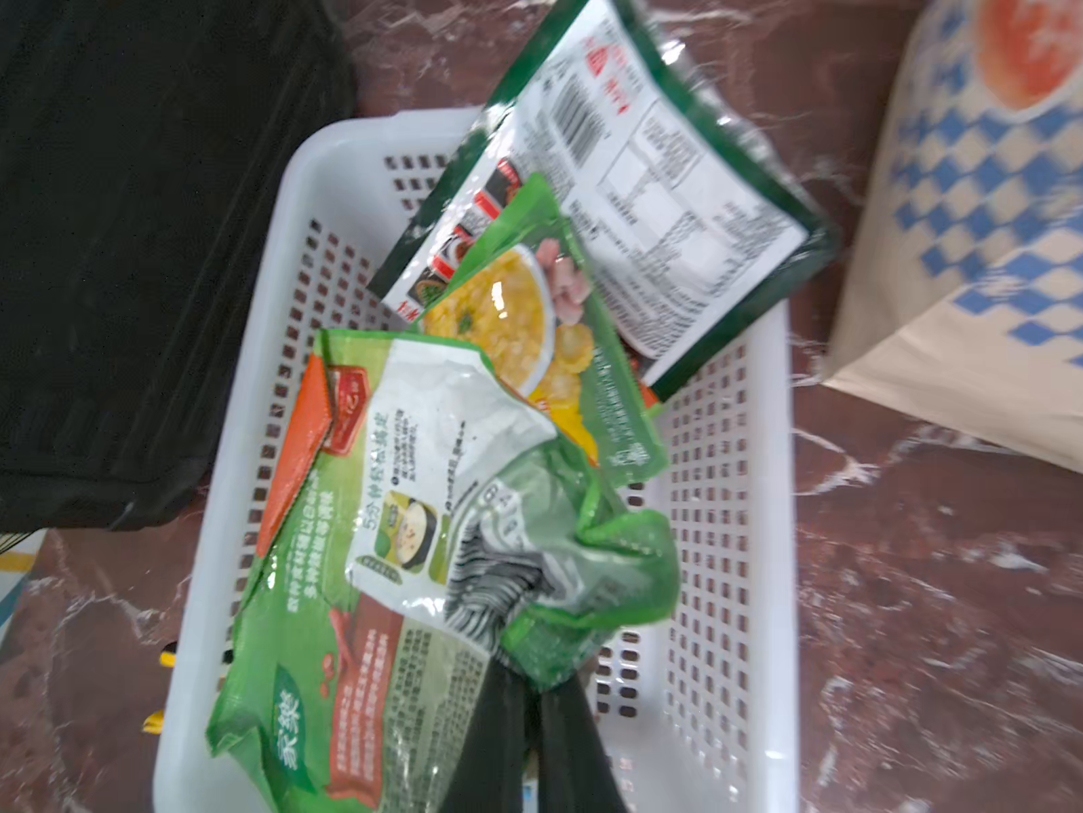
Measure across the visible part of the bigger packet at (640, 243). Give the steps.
Real span ≈ 17.3 cm
Edge pixels: (472, 127), (752, 320)
Span in pixels = √((752 - 472)² + (320 - 127)²) = 340 px
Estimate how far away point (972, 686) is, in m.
0.255
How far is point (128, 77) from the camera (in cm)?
22.4
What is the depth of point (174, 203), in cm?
26.0
